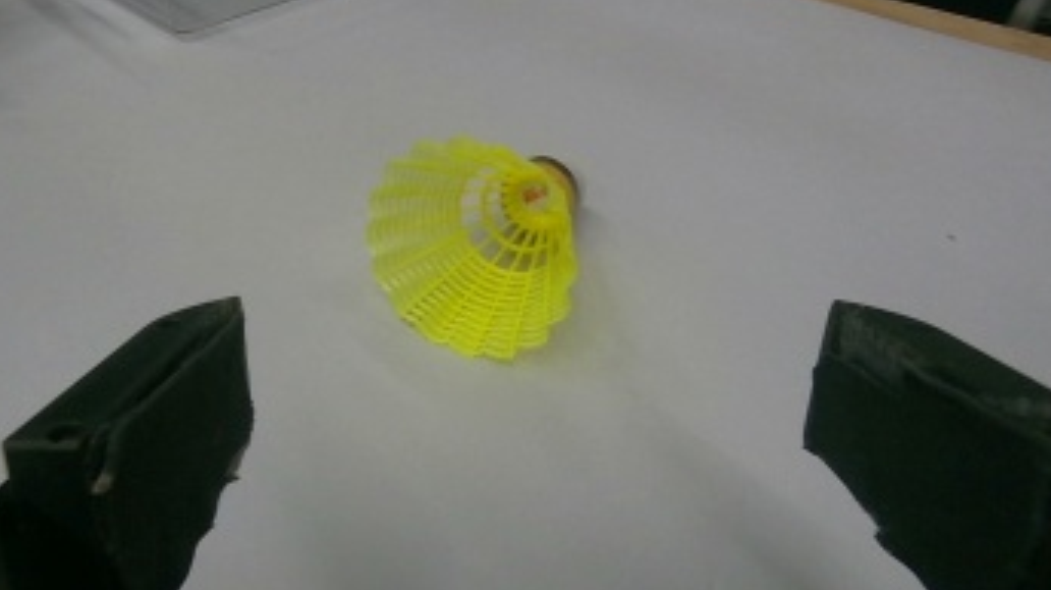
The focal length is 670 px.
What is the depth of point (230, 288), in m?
0.220
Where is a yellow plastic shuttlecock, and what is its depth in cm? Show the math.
Location: (481, 246)
Opposite edges: (371, 249), (575, 249)
Size in the image = 575 - 371 = 204 px
Actual size ~ 6.4 cm
Depth = focal length * actual size / size in the image = 670 * 6.4 / 204 = 21.0 cm
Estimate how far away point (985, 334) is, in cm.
19.8
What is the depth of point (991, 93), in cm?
30.6
